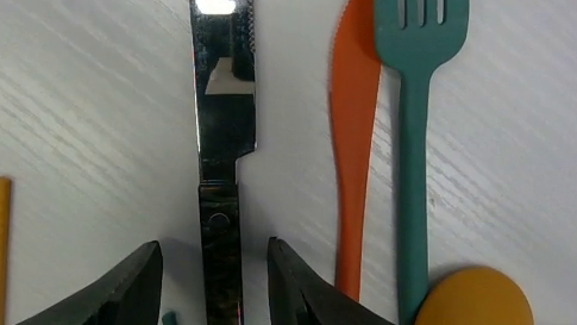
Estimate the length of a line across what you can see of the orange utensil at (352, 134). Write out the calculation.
Real span ≈ 1.1 cm
Edge pixels: (332, 133), (371, 136)
Span in the image = √((371 − 332)² + (136 − 133)²) = 39 px
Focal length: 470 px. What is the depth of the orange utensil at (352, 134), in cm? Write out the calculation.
Distance = focal length × real span ÷ span in the image = 470 × 1.1 ÷ 39 = 13.3 cm
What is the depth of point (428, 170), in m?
0.138
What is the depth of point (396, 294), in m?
0.151
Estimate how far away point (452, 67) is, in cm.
12.9
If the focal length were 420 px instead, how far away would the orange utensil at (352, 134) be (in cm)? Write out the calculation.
Distance = focal length × real span ÷ span in the image = 420 × 1.1 ÷ 39 = 11.8 cm
